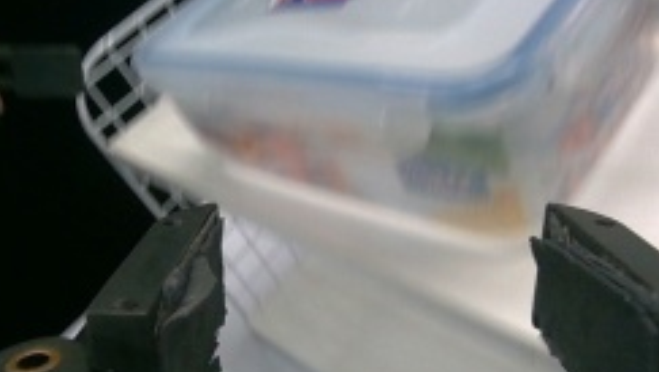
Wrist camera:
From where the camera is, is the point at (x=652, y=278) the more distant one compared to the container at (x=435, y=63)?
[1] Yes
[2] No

2

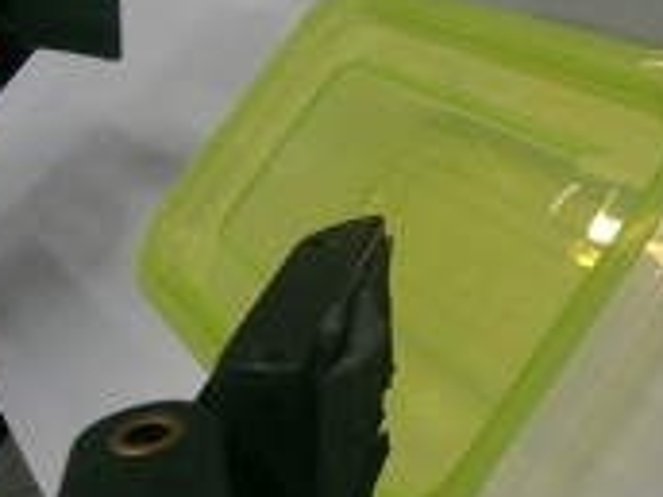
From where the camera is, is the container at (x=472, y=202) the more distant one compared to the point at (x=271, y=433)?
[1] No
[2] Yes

2

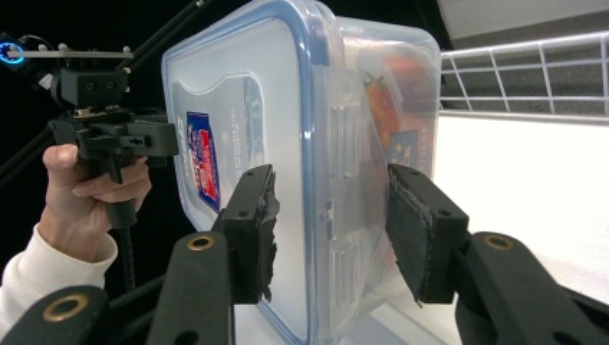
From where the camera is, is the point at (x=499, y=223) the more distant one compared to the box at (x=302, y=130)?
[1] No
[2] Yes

2

